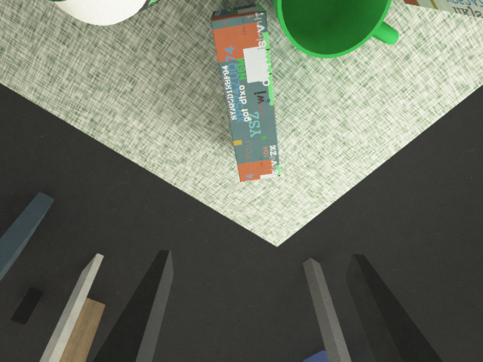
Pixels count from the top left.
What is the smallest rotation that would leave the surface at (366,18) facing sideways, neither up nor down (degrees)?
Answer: 4 deg.
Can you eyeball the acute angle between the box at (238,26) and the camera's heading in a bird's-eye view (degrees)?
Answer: 5 deg.
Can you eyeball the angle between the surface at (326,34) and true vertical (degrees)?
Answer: 6 deg.
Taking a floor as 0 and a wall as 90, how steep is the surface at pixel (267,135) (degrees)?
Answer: 0 deg.
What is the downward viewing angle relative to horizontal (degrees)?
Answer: 55 deg.
